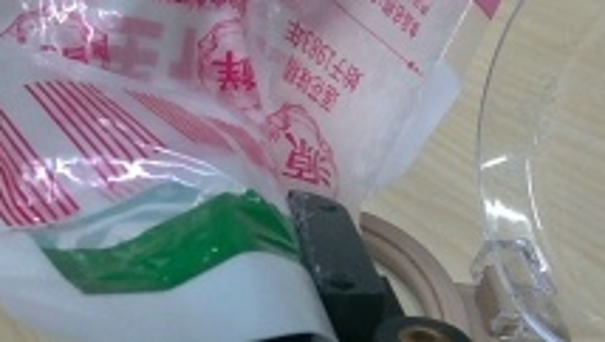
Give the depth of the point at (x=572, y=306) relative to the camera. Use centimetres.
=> Its depth is about 14.1 centimetres.
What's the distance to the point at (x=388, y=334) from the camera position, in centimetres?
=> The depth is 7.6 centimetres.
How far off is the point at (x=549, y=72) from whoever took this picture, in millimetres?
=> The camera is 147 millimetres from the point at (x=549, y=72).
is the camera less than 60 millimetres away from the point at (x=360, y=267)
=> no
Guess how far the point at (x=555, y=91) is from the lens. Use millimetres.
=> 150 millimetres or so.
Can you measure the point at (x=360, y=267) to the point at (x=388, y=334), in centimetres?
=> I get 1.4 centimetres.
